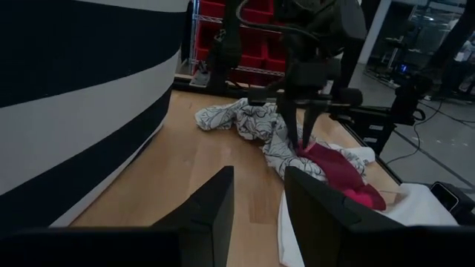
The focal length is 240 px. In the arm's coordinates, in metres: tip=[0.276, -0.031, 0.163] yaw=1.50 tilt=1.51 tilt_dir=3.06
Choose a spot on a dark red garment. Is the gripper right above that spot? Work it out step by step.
Dark red garment: pixel (344, 177)
Spot straight below the gripper: below the picture
Offset right in the picture ≈ 0.169 m
Offset up in the picture ≈ 0.210 m
Picture right, in the arm's axes = (cos(yaw), sin(yaw)) = (cos(1.50), sin(1.50)) = (0.071, 0.997)
Picture up, in the arm's axes = (-sin(yaw), cos(yaw)) = (-0.997, 0.071)
Move = offset right × picture right + offset up × picture up = 0.169 × (0.071, 0.997) + 0.210 × (-0.997, 0.071) = (-0.197, 0.183) m
New position = tip + move = (0.276, -0.031) + (-0.197, 0.183) = (0.079, 0.152) m
Distance to move = √((-0.197)² + 0.183²) = 0.269 m
Lined up (within 0.02 m)? 0.269 ≥ 0.02, so no
